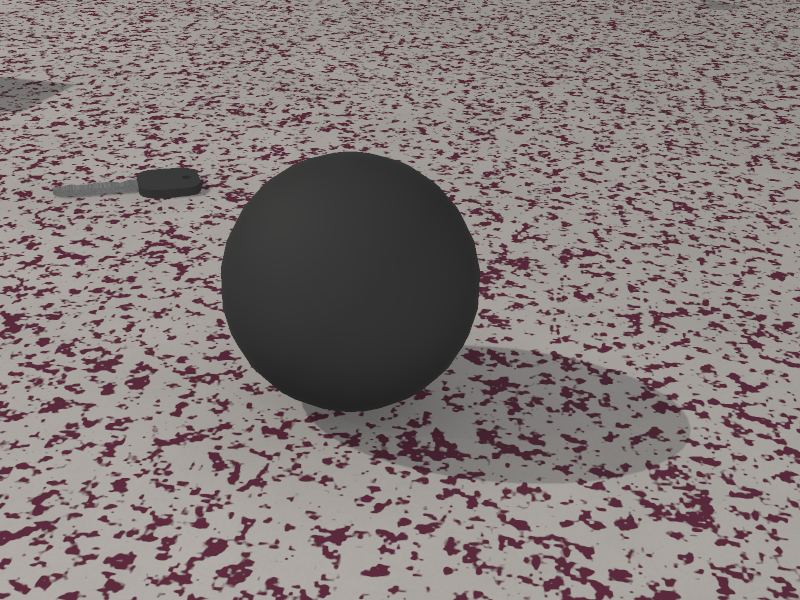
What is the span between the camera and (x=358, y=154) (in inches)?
11.06

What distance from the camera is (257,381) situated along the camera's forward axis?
310 millimetres

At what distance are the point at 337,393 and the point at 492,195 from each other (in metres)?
0.192

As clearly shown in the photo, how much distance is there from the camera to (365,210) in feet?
0.859

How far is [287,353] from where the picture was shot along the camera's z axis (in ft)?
0.872

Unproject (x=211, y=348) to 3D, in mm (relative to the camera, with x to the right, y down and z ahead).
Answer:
(-55, 14, 326)

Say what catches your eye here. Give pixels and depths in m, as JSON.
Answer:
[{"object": "key", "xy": [143, 184], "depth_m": 0.436}]

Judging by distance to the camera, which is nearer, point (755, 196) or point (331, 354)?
point (331, 354)

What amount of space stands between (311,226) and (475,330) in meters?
0.095

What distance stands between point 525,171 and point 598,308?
0.129 meters

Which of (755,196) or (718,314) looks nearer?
(718,314)

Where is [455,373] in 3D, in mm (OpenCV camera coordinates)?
(16, 21, 317)

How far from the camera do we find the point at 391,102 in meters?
0.559

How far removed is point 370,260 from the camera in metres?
0.258

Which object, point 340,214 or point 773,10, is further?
point 773,10

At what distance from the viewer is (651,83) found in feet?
1.983

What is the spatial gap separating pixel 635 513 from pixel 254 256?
10.7 centimetres

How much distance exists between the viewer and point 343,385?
269mm
